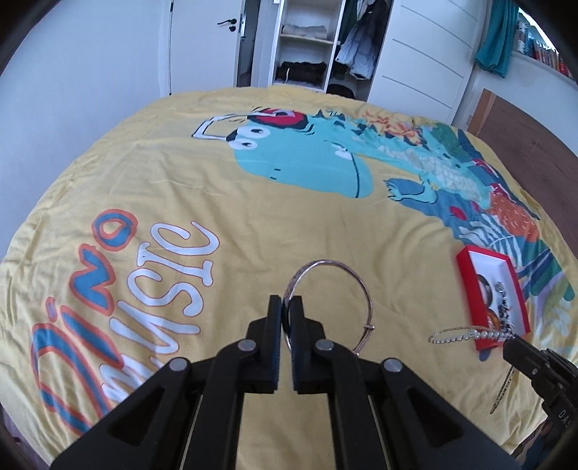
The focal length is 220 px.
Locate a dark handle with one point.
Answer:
(233,21)

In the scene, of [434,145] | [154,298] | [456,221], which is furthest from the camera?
[434,145]

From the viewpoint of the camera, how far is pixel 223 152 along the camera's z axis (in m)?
0.450

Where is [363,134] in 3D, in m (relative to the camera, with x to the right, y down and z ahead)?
(0.256, -0.366, 0.645)

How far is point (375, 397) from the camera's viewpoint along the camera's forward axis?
0.060 meters

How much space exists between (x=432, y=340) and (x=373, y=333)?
10.3 centimetres

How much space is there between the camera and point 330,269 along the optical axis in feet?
1.005

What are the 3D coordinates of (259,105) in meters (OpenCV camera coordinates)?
(-0.100, -0.516, 0.706)

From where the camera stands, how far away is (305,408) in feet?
0.608

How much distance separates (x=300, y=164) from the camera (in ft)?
1.501

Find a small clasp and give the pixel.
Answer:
[369, 328]

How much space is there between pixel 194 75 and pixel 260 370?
6.921 feet

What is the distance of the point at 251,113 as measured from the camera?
636 millimetres

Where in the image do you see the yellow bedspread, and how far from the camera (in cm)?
(252, 224), 33.9 cm

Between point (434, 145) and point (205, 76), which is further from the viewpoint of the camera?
point (205, 76)

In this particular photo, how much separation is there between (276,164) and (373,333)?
36.6 cm

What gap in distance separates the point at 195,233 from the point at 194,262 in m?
0.049

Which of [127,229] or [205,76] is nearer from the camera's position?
[127,229]

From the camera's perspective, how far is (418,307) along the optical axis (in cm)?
28.1

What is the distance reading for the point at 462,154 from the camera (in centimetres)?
69.8
